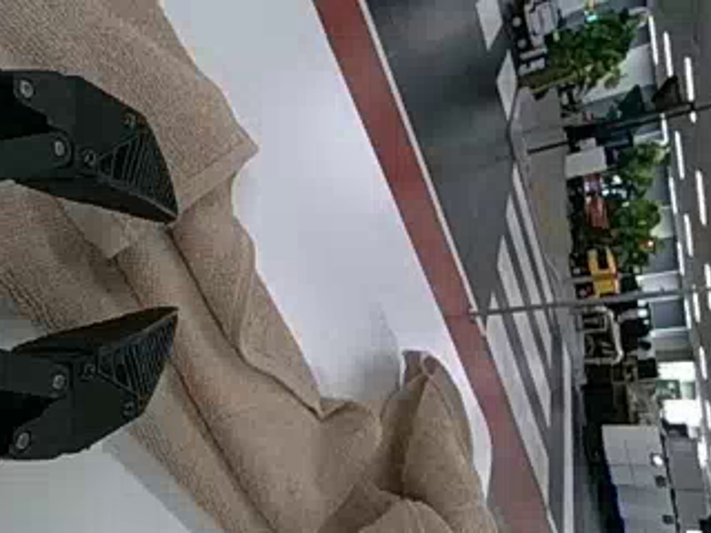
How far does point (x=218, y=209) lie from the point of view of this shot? Approx. 24.7 cm
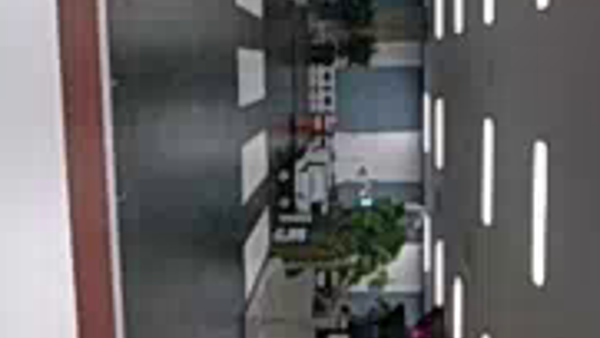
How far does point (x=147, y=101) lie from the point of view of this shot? Approx. 374.2 cm
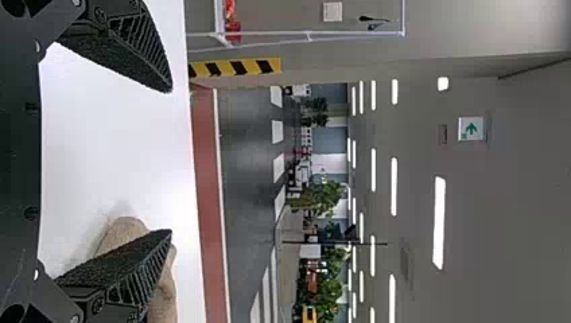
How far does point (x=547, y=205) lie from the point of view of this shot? Approx. 209.5 cm
